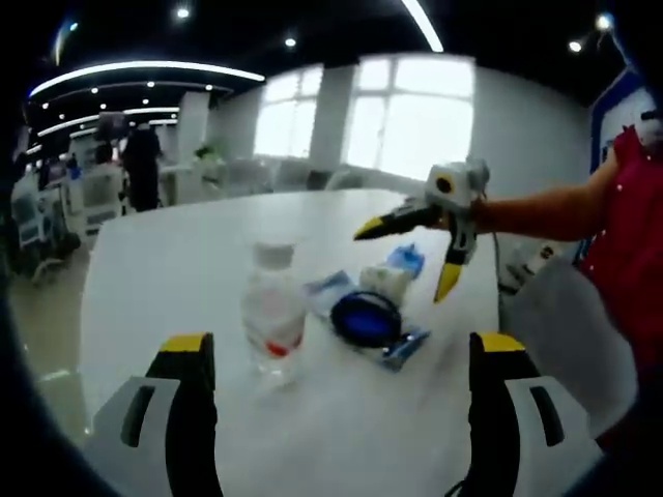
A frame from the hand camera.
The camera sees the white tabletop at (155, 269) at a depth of 35.6 cm.
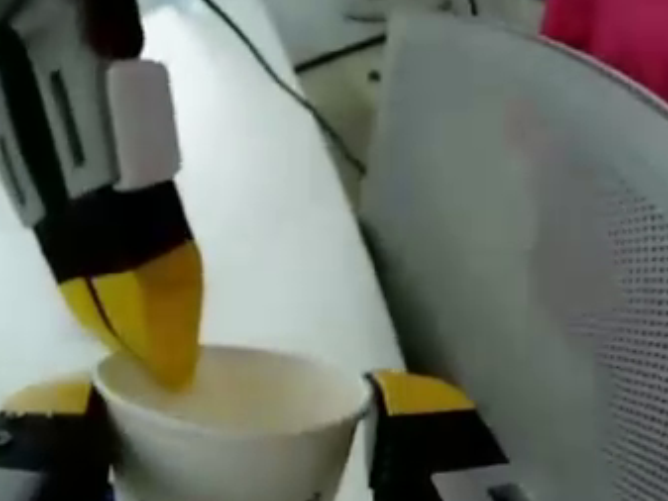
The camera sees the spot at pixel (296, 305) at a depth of 34.8 cm.
